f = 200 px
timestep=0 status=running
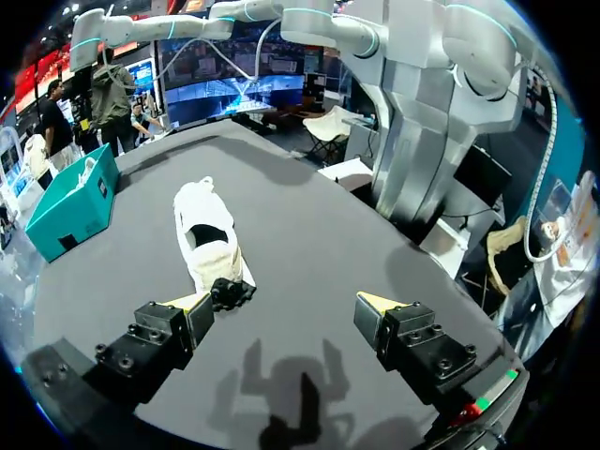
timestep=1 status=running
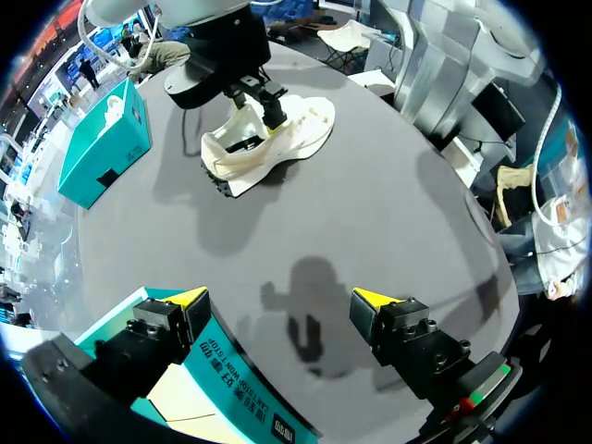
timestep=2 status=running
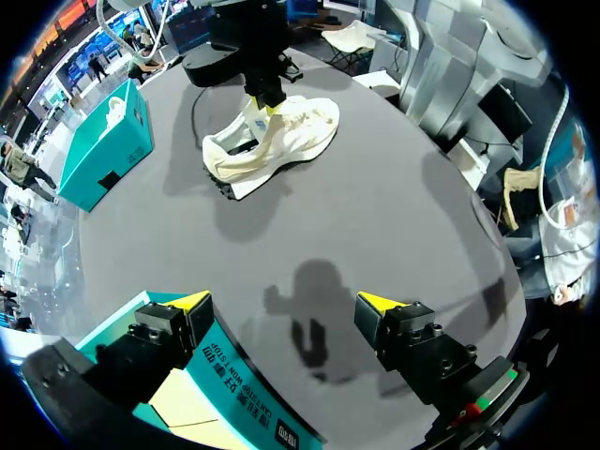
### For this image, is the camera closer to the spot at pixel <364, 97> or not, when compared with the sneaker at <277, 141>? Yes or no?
No.

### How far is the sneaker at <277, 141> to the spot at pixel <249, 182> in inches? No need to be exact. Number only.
3

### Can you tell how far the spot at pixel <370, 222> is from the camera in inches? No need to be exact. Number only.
13

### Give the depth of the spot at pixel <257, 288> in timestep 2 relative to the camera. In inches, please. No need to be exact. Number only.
12

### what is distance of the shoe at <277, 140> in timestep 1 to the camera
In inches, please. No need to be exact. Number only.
12

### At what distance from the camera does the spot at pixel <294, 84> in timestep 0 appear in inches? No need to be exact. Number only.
94

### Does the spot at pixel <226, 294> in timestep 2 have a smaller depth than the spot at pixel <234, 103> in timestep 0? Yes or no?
Yes.

